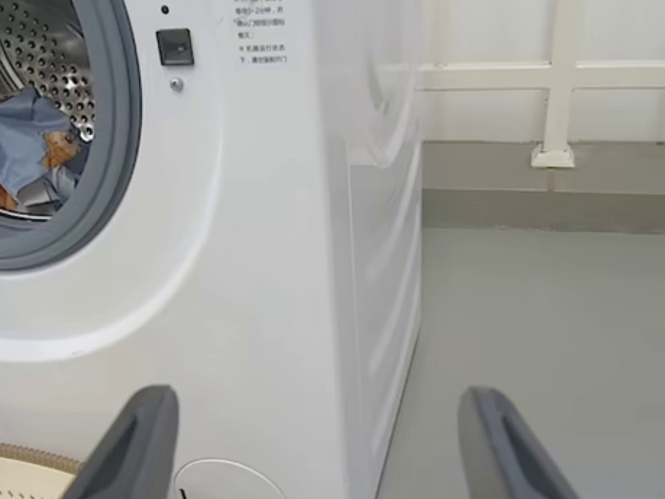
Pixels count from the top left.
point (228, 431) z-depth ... 21.6 inches
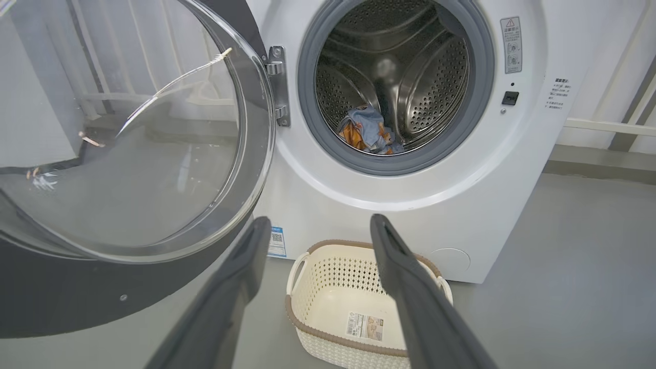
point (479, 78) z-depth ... 14.9 inches
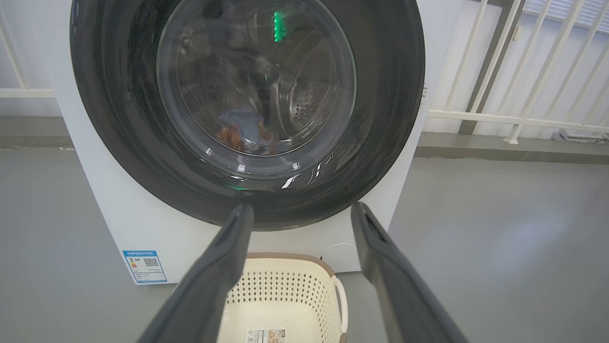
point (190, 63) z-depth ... 14.0 inches
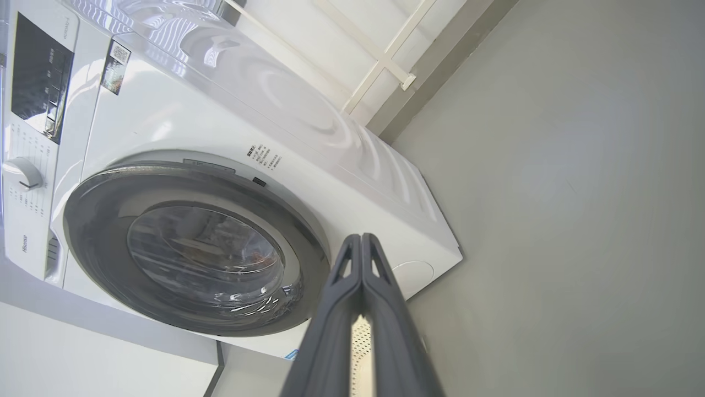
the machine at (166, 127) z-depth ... 14.4 inches
